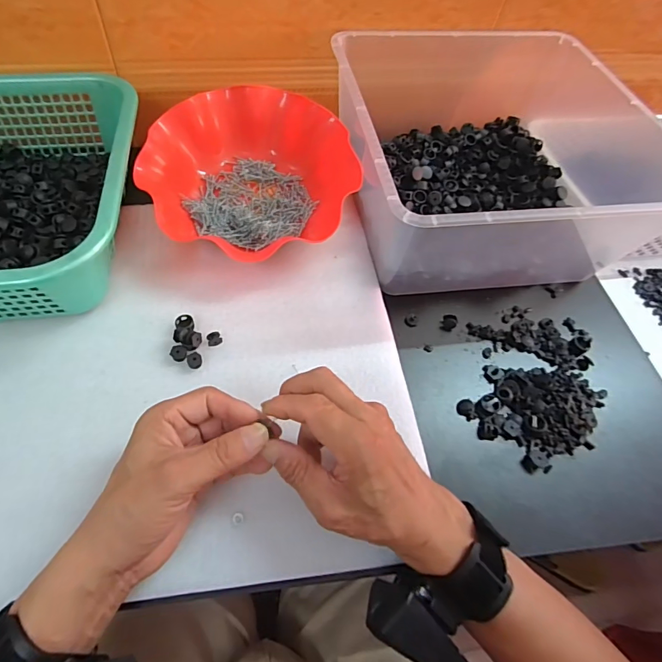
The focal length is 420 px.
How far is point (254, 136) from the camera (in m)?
0.434
